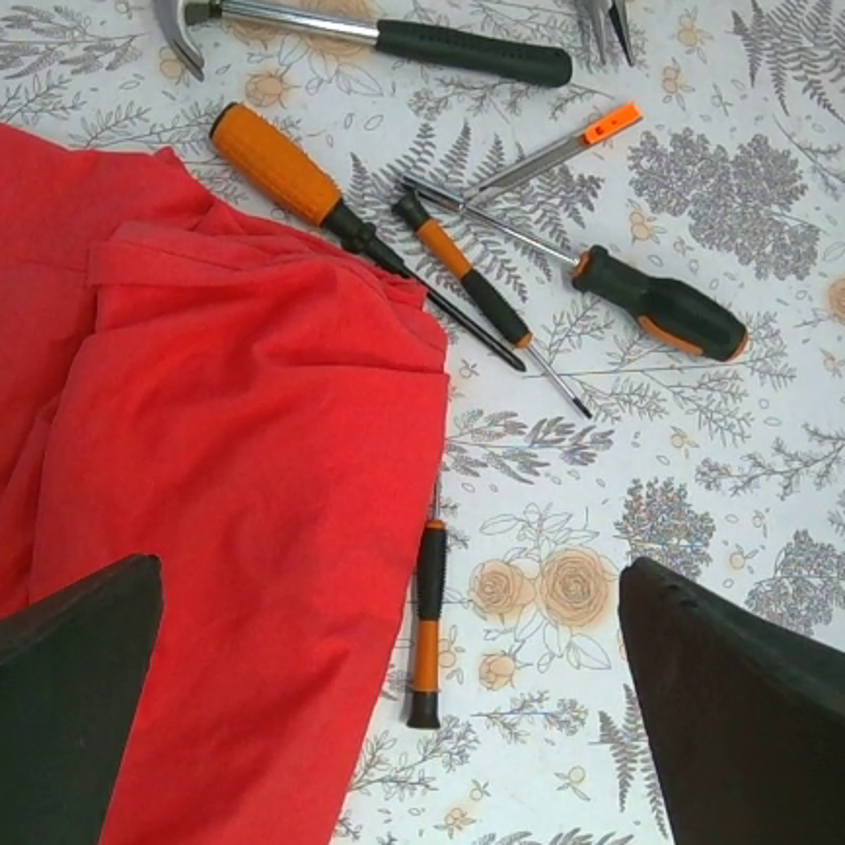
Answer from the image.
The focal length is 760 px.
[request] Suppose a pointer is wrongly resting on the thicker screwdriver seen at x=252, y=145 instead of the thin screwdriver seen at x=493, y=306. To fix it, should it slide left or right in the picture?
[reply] right
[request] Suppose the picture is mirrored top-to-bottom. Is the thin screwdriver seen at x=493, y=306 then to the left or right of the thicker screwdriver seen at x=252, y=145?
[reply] right
